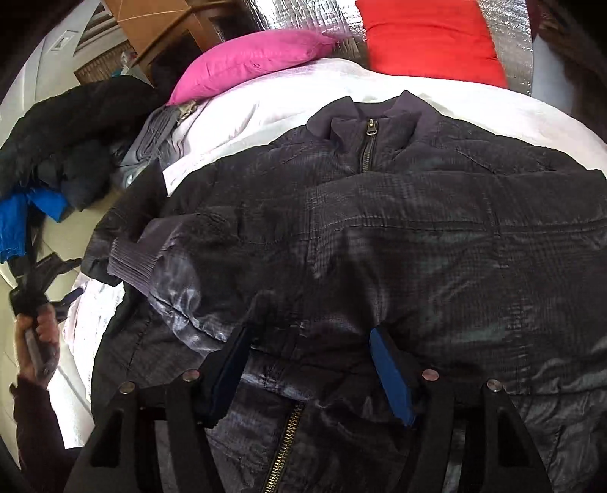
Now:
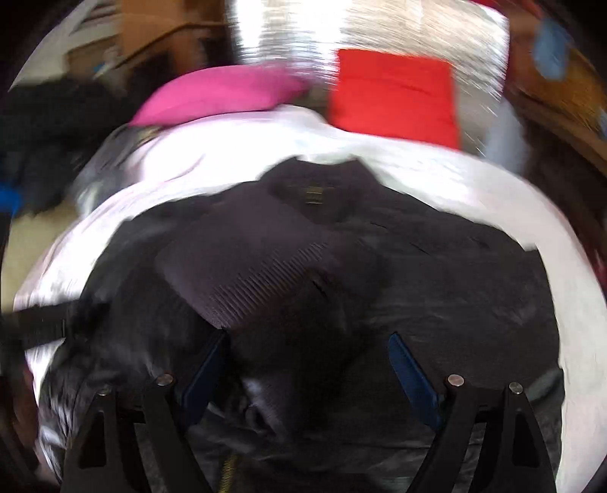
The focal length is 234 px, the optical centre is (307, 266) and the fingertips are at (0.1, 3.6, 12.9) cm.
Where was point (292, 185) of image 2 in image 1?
[347, 121]
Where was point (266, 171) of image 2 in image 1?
[317, 113]
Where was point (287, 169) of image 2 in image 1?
[337, 109]
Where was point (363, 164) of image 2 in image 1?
[413, 96]
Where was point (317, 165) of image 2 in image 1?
[367, 104]
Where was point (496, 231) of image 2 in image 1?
[558, 153]
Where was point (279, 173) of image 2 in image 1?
[330, 113]
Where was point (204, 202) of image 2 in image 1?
[256, 152]
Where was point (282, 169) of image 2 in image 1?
[333, 109]
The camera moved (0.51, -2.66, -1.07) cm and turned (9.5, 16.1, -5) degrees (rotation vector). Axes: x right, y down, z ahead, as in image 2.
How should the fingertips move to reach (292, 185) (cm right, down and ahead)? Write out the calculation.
In image 1: (347, 121)
Lens distortion: too large to triangulate
Depth by eye ~ 26.4 cm
Right of the camera ~ -1.8 cm
Down from the camera ~ -9.6 cm
From the fingertips = (right, down, depth) - fingertips = (-1.8, -9.6, 26.4) - (0.1, 3.6, 12.9) = (-1.9, -13.2, 13.5) cm
Between the fingers? no
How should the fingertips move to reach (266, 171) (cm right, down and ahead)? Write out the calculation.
In image 1: (317, 113)
Lens distortion: too large to triangulate
Depth by eye ~ 29.2 cm
Right of the camera ~ -5.4 cm
Down from the camera ~ -12.7 cm
From the fingertips = (right, down, depth) - fingertips = (-5.4, -12.7, 29.2) - (0.1, 3.6, 12.9) = (-5.5, -16.3, 16.3) cm
Between the fingers? no
